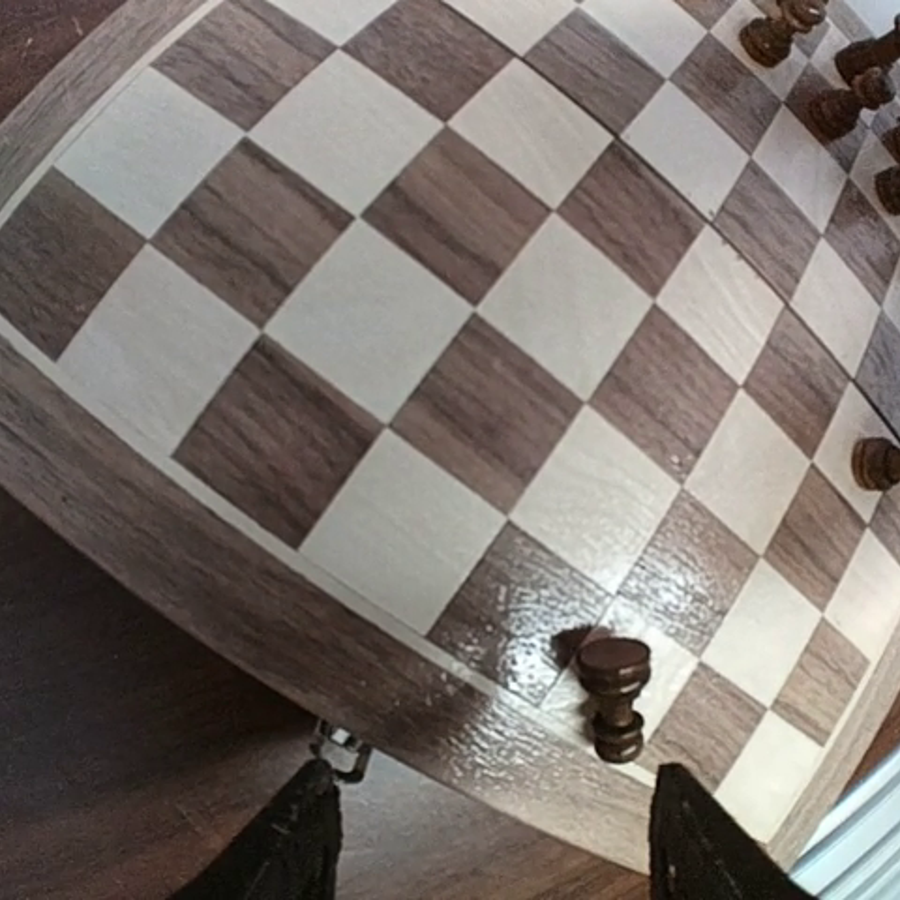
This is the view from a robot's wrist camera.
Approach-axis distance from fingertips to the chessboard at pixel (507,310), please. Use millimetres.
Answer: 67 millimetres
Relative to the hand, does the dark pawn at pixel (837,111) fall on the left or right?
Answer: right
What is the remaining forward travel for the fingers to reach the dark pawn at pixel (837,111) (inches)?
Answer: 4.6 inches
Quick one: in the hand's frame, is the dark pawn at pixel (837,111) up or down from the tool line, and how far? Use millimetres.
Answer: up by 123 millimetres
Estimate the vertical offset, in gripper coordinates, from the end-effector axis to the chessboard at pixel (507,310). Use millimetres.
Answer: up by 64 millimetres
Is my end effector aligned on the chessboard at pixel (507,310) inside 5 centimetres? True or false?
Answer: false
